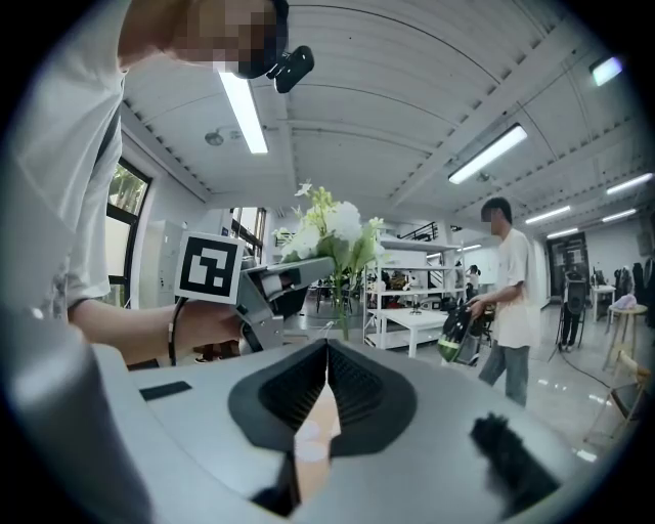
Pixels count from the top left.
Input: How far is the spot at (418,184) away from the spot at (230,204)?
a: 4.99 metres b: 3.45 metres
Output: b
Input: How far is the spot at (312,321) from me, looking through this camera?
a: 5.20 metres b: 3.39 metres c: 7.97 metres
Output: b
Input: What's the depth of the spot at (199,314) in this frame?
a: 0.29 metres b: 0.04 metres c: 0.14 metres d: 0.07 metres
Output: c
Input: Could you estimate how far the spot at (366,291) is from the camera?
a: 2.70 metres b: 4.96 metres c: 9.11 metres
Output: a
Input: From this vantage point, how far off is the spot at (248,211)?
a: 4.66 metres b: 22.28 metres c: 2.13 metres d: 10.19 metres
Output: a
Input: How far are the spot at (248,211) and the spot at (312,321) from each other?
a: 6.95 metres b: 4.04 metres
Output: b
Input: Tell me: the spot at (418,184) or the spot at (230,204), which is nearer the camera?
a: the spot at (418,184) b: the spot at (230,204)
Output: a
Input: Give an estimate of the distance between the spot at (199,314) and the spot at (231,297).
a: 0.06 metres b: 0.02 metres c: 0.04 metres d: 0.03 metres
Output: a
